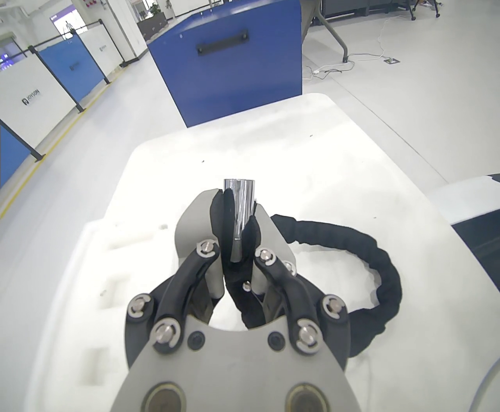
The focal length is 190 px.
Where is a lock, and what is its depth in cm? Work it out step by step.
Position in the image: (238, 202)
Edge pixels: (239, 179), (239, 261)
Size in pixels = 261 - 179 = 82 px
Real size ~ 4.9 cm
Depth = focal length * real size / size in pixels = 190 * 4.9 / 82 = 11.4 cm
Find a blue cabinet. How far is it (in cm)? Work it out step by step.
Position in the image: (234, 59)
Edge pixels: (163, 77), (300, 37)
Size in pixels = sqrt((300 - 163)**2 + (77 - 37)**2) = 143 px
Real size ~ 39.8 cm
Depth = focal length * real size / size in pixels = 190 * 39.8 / 143 = 52.9 cm
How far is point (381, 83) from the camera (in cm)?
160.3
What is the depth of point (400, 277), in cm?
21.3
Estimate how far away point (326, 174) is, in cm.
33.8
